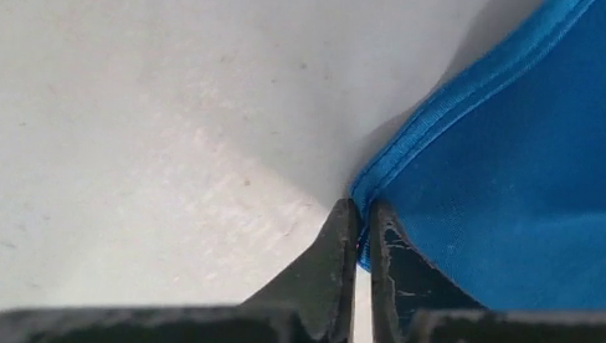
So how far away from us is the point at x=348, y=239 in this picture? Give it in centimetres.
Answer:
About 11.3 cm.
Need depth of the point at x=159, y=10 from the camera. Give it in centimetres.
Answer:
Somewhere near 12.1 cm.
How far would I have to move to get from the point at x=348, y=239 to the point at x=0, y=106 in a straight line? Give it in centimetres.
Answer:
Just about 8.9 cm.
Estimate, in the real 3D scene, the distance from the point at x=159, y=10 to the point at x=80, y=224. Give it in centimetres.
Answer:
My estimate is 6.6 cm.
Give me the depth of the point at x=80, y=224. Give it in centimetres.
Answer:
Somewhere near 15.3 cm.
How far is the point at x=0, y=106 from where the picture was taken? Give it in centimetres.
Answer:
13.5 cm or so.
